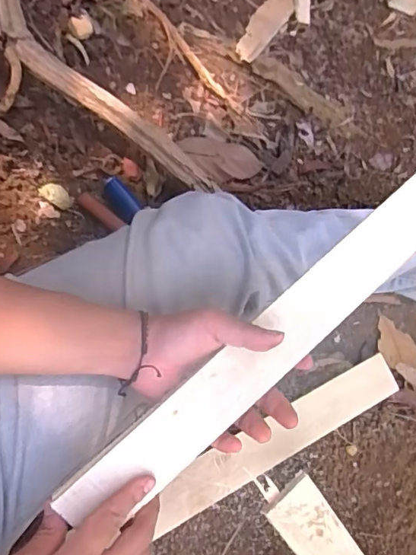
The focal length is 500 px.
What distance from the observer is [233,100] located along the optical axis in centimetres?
72.2

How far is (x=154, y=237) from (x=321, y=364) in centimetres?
26.9

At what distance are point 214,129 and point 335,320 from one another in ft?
1.246

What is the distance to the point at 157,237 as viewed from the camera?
17.55 inches

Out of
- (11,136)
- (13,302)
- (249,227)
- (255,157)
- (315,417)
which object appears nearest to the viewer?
(13,302)

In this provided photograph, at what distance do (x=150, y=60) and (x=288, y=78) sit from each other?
193 mm

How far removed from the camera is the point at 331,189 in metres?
0.677

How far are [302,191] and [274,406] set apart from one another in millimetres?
356

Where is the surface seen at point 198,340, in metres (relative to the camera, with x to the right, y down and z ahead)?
(-0.007, 0.050, 0.377)

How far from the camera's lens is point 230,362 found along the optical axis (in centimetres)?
39.0

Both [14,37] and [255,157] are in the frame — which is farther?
[255,157]

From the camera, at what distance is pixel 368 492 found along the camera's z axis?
55.3 centimetres

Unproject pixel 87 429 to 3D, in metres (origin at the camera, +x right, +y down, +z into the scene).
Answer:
(-0.101, 0.128, 0.405)

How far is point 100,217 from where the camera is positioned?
61.8cm

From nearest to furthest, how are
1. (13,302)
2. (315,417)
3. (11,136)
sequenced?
(13,302) < (315,417) < (11,136)

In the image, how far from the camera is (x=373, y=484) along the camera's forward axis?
0.557 metres

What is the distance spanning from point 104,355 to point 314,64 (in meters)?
0.591

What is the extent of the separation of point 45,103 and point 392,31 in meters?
0.560

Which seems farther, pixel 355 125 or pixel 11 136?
pixel 355 125

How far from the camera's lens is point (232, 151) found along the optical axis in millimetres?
682

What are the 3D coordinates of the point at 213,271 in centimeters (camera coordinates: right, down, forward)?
(0.5, -0.3, 45.5)

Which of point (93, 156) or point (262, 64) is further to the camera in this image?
point (262, 64)

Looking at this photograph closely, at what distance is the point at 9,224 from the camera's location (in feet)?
1.947
